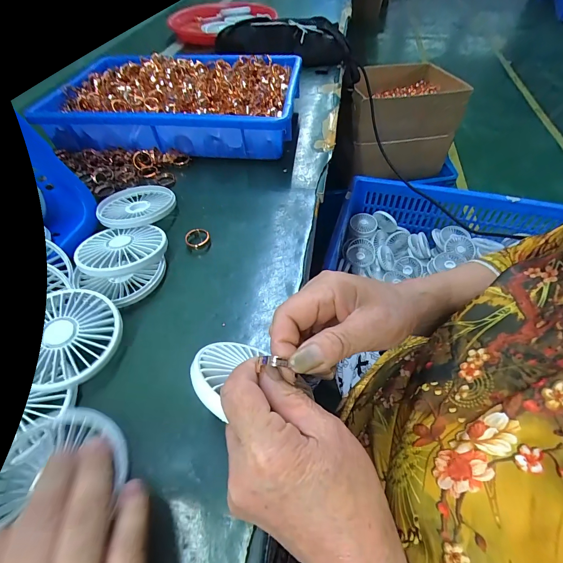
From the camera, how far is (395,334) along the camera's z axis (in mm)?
194

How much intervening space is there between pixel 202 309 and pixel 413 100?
912 millimetres

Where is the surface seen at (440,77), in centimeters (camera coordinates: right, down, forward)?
(54.6, -69.8, 106.6)

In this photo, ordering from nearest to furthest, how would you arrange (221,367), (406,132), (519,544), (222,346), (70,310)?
(519,544) < (221,367) < (222,346) < (70,310) < (406,132)

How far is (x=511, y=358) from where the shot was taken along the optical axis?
7.18 inches

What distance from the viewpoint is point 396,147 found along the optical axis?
98.7cm

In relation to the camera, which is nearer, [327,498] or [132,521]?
[327,498]

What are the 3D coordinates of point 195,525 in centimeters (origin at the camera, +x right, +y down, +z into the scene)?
(-5.6, 15.7, 20.1)

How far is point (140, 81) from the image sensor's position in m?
0.468

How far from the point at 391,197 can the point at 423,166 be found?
0.253 metres

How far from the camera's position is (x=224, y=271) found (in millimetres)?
326

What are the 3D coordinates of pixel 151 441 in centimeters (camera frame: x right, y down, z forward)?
(-9.5, 11.6, 22.7)

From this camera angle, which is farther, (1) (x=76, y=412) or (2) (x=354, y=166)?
(2) (x=354, y=166)

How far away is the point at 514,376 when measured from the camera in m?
0.175

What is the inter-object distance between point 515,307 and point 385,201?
0.828 m

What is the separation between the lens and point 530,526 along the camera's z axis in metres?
0.126

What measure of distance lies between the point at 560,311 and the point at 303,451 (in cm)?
16.5

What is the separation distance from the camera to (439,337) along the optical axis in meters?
0.228

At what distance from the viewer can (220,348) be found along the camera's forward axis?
231 millimetres

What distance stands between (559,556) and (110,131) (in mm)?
548

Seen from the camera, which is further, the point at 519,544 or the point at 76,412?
the point at 76,412

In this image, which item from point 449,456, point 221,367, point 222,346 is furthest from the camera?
point 222,346

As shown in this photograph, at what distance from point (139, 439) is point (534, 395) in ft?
0.809
